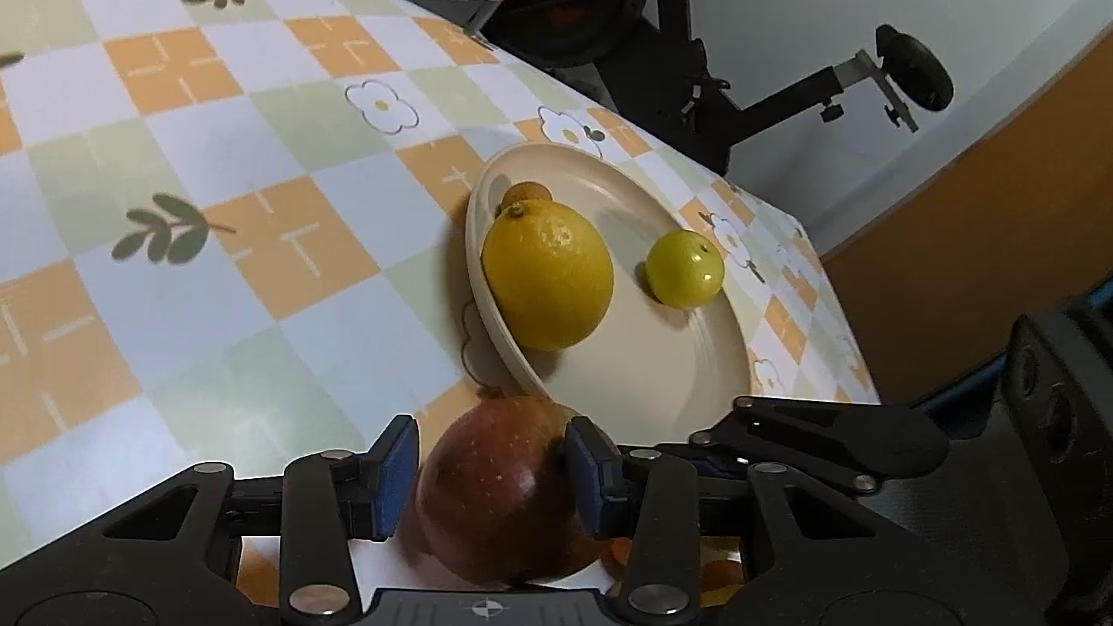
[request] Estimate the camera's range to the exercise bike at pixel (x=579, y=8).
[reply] Somewhere near 1.222m.
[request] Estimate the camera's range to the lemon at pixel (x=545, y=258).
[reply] Somewhere near 0.214m.
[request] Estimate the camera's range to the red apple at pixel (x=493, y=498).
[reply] Somewhere near 0.145m.
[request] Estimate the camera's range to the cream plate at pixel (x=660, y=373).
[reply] Somewhere near 0.302m.
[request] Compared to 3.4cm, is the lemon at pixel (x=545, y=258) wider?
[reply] Yes.
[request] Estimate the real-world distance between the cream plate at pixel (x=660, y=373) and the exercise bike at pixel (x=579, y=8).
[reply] 1.172m or so.
